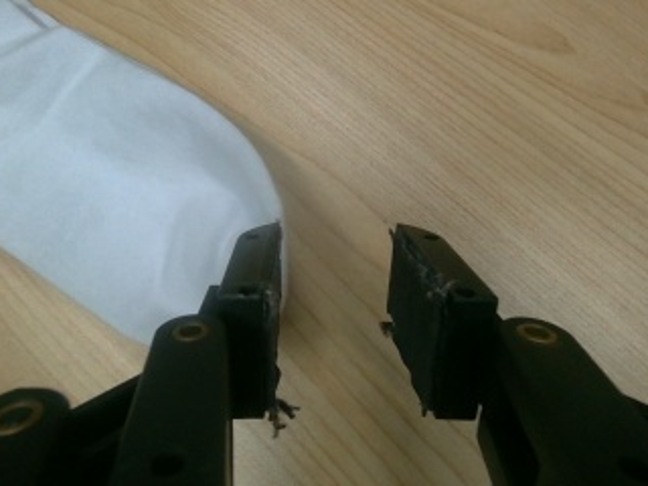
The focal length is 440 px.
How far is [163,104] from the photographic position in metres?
0.157

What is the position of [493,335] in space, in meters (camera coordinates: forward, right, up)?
(0.075, 0.028, -0.015)

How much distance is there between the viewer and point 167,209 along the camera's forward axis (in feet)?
0.490

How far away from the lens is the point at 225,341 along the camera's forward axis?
0.068m

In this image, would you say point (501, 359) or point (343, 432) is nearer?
point (501, 359)

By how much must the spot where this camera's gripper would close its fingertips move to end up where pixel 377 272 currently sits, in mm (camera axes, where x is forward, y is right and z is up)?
(41, 17, -4)

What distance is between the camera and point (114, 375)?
0.145 metres

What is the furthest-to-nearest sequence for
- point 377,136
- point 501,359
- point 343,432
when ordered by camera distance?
point 377,136 > point 343,432 > point 501,359

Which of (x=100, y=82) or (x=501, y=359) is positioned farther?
(x=100, y=82)

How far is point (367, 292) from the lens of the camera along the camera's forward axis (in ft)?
0.499

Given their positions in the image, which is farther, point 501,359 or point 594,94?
point 594,94

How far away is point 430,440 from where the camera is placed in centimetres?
14.3

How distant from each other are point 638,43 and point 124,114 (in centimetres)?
19.4

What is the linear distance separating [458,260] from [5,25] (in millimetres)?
200

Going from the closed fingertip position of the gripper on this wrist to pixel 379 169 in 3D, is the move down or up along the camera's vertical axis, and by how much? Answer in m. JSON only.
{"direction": "up", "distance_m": 0.033}

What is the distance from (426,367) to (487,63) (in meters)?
0.133

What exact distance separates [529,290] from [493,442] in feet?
0.310

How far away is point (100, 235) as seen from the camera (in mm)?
150

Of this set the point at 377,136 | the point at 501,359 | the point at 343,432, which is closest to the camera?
the point at 501,359

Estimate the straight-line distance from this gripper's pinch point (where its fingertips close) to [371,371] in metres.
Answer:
0.052

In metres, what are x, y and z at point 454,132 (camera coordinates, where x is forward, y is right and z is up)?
(0.164, 0.047, 0.040)

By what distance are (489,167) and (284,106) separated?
7.8 cm

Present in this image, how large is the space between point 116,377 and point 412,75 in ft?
0.499

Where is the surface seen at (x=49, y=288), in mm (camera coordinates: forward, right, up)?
(150, -98, -16)

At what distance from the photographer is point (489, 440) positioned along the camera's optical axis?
7.1 centimetres

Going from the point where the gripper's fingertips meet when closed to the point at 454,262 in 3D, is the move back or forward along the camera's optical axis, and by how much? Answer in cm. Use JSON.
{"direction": "back", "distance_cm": 2.6}

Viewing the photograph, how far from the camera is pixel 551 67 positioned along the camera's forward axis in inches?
6.68
